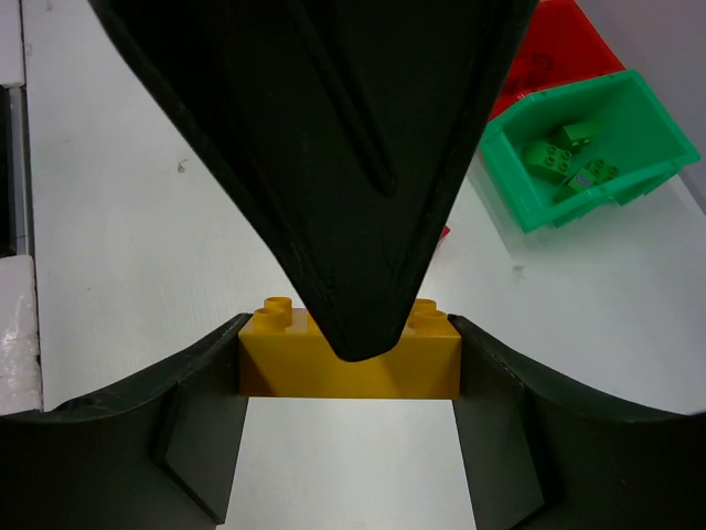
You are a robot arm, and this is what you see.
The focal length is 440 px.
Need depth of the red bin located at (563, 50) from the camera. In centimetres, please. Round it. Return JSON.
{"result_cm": 51}

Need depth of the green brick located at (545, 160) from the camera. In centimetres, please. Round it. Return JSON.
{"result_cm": 46}

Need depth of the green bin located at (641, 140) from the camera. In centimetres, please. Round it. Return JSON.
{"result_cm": 45}

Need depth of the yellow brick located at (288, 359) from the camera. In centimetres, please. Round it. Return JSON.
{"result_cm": 12}

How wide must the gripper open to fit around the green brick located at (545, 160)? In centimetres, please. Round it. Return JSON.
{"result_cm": 5}

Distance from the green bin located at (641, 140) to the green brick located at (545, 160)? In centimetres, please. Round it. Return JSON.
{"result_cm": 10}

